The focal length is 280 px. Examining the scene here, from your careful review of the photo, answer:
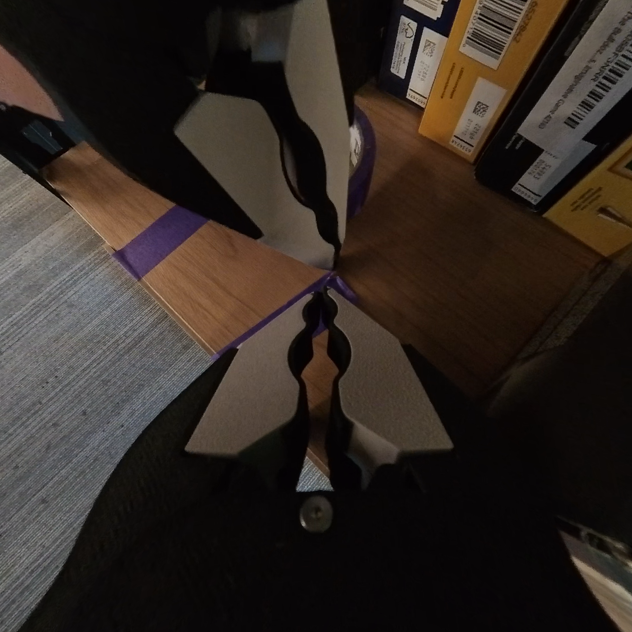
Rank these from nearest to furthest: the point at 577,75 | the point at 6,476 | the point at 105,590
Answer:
1. the point at 105,590
2. the point at 577,75
3. the point at 6,476

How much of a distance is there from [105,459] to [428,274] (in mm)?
963

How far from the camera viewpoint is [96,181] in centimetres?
18.9

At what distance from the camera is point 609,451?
54 millimetres

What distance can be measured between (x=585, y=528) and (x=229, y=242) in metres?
0.178

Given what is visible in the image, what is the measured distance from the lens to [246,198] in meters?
0.089

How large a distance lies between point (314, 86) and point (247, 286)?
98 mm

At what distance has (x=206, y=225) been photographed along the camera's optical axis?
17.5 cm

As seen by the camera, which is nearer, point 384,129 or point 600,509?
point 600,509

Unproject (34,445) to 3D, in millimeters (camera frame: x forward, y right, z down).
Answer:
(778, -775, 358)

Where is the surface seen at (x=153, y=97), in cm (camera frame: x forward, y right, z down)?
(6.2, -3.5, -4.7)

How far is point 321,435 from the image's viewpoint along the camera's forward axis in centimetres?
13.3

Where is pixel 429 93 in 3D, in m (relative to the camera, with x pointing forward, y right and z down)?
(0.167, 0.068, -0.133)

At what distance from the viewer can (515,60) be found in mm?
129

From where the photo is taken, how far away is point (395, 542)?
0.150 feet

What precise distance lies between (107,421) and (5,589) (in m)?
0.413

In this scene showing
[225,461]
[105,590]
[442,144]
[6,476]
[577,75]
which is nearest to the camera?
[105,590]

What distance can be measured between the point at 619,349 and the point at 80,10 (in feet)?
0.463

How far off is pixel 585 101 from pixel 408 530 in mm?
173

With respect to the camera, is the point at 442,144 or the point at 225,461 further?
the point at 442,144

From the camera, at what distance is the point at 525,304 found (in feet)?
0.488

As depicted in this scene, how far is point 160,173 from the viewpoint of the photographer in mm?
69

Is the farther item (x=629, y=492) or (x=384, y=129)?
(x=384, y=129)
